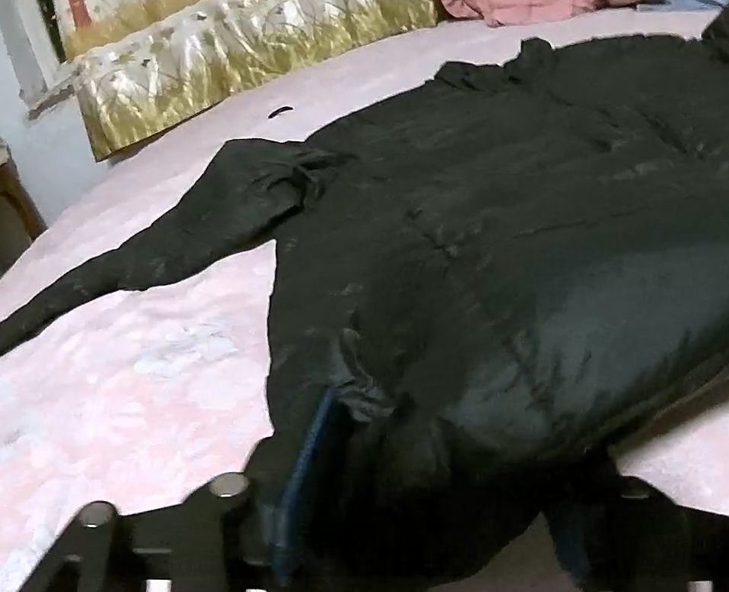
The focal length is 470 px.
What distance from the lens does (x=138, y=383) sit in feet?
0.866

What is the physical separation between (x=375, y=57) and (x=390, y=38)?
267 millimetres

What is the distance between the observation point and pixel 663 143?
24.8cm

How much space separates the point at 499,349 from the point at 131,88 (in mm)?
1388

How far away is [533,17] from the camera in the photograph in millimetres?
924

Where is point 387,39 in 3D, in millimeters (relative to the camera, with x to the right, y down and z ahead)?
(48, -737, 1209)

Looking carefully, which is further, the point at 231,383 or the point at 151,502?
the point at 231,383

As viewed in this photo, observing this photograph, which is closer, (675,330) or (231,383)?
(675,330)

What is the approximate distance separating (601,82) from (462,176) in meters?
0.230

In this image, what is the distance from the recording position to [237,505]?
0.076 meters

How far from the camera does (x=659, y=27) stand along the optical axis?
2.015 feet

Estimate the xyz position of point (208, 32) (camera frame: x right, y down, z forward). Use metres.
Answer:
(-0.484, -0.762, 1.176)

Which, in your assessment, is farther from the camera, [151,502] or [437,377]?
[151,502]

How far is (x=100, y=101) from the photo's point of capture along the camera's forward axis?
3.673 ft

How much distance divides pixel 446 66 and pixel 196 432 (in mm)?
530

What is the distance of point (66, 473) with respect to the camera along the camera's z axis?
0.215m

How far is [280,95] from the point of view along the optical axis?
3.400 ft

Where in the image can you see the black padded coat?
(580, 239)

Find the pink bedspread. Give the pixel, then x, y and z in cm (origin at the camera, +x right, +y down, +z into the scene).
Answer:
(83, 413), at (-18.4, 7.7, 25.8)
